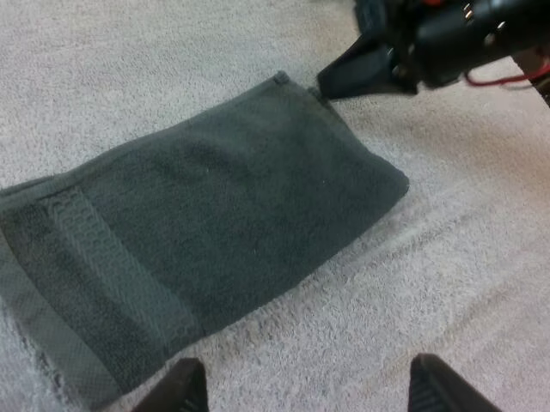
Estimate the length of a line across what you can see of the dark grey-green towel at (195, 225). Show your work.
True size ≈ 14.3 cm
Opposite edges: (141, 139), (250, 311)
Size in pixels = √((250 − 141)² + (311 − 139)²) = 204 px
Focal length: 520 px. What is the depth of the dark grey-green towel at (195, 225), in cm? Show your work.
Distance = focal length × true size ÷ size in pixels = 520 × 14.3 ÷ 204 = 36.5 cm
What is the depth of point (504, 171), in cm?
51.1
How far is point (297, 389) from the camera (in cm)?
33.8
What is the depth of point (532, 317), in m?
0.44
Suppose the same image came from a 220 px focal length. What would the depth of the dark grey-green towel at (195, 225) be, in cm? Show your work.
Distance = focal length × true size ÷ size in pixels = 220 × 14.3 ÷ 204 = 15.4 cm
